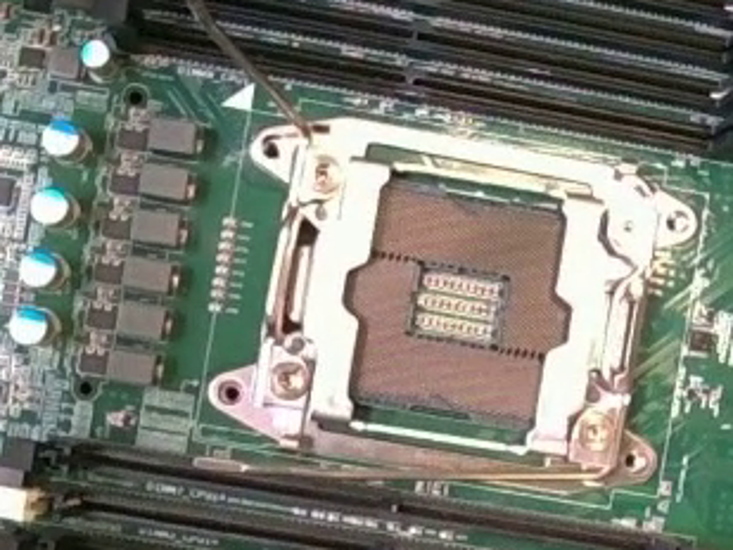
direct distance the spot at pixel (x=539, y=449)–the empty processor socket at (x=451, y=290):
4.1 centimetres
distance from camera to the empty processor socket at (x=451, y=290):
21.6 centimetres
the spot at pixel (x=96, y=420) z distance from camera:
20.9 centimetres
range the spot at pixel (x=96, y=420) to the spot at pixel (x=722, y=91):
16.1 centimetres
